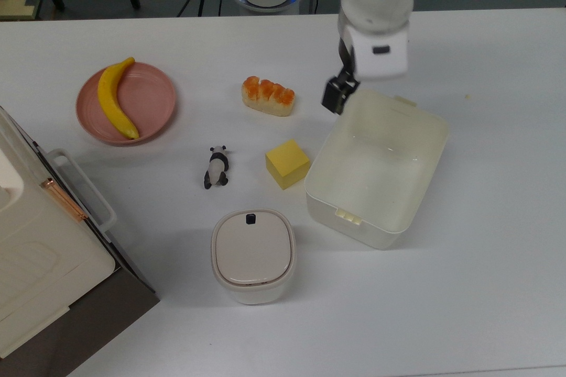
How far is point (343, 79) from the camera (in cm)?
66.7
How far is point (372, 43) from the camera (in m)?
0.564
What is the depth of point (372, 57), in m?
0.565
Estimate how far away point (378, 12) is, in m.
0.528
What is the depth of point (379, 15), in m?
0.532
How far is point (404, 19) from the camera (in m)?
0.552
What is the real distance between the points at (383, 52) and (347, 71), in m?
0.105
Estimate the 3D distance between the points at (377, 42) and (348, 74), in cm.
11.1
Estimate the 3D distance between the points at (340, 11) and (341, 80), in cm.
11.1
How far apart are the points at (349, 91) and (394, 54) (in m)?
0.142
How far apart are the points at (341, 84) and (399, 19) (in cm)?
14.4
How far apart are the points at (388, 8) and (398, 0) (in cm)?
1.6
